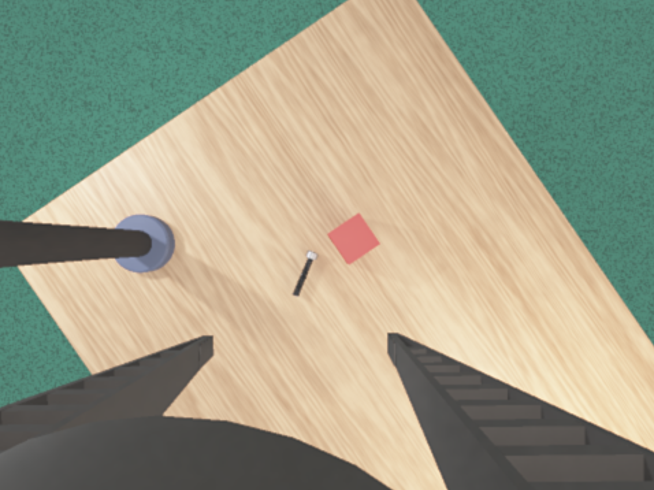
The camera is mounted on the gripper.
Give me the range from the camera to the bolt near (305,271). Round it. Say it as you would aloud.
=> forty-five centimetres
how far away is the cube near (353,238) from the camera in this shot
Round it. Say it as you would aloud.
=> forty-one centimetres
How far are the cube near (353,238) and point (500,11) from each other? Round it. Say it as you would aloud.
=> one hundred thirty-six centimetres
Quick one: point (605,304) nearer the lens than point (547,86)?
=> yes
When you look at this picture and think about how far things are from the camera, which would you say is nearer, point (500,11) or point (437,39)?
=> point (437,39)
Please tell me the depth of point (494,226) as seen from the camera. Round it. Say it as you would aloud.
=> forty-six centimetres
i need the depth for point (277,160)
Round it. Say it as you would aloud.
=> forty-six centimetres
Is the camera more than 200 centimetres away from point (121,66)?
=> no
